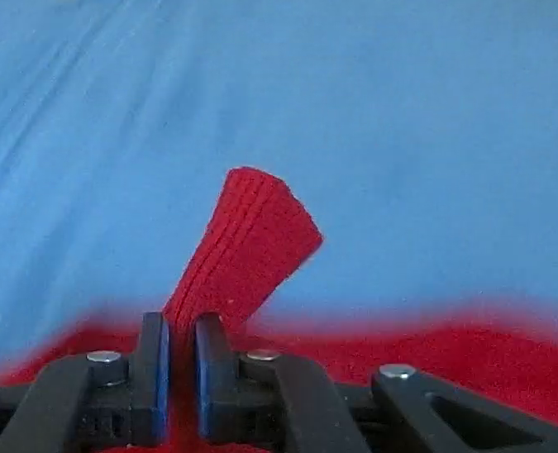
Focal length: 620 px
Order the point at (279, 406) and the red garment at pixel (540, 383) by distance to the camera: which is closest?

the point at (279, 406)

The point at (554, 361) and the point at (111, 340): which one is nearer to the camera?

the point at (554, 361)

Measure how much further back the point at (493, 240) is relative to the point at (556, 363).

9.2 cm

